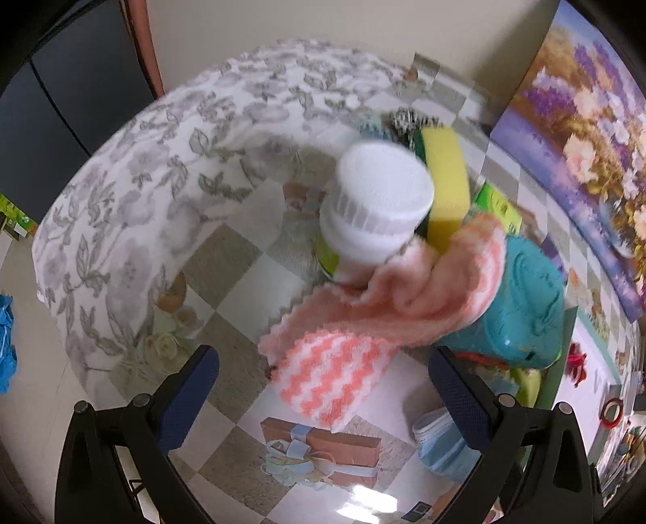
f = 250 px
Compare the depth of the spot at pixel (517, 166) and the spot at pixel (221, 327). Which is farther?
Answer:
the spot at pixel (517, 166)
Depth ordering question: the spot at pixel (508, 279) in front of the spot at pixel (158, 200) relative to the camera? Return a boolean.
Answer:
true
distance from camera to the spot at pixel (189, 453), in cm?
Answer:
around 14 cm
Looking at this photo, what's the depth of the spot at pixel (389, 197), in cm?
Answer:
around 10 cm
Q: distance between the spot at pixel (158, 200) and the spot at pixel (316, 398), in cm?
Answer:
around 24 cm
I want to know how far the spot at pixel (316, 398) is from the camera. Answer in cm.
Answer:
around 16 cm
The spot at pixel (517, 166) to the spot at pixel (221, 327), how far, in cm?
Answer:
around 46 cm
